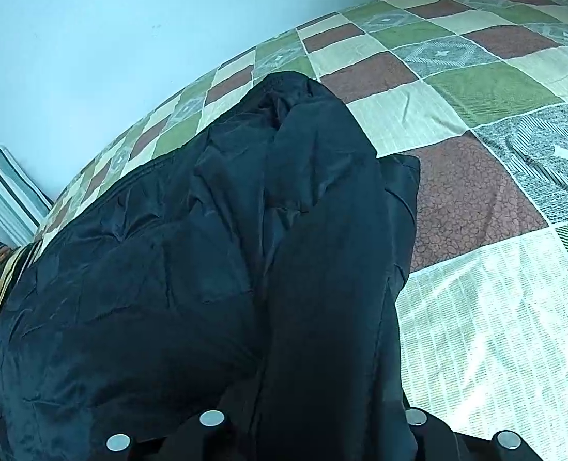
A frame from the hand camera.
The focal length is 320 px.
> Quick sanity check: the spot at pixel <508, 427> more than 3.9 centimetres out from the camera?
yes
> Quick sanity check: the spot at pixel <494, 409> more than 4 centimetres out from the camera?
yes
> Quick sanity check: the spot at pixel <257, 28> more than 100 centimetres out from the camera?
no
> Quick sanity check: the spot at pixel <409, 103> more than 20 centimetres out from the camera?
yes
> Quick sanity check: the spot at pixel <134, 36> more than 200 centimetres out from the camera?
no
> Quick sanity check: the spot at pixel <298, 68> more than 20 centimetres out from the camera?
yes
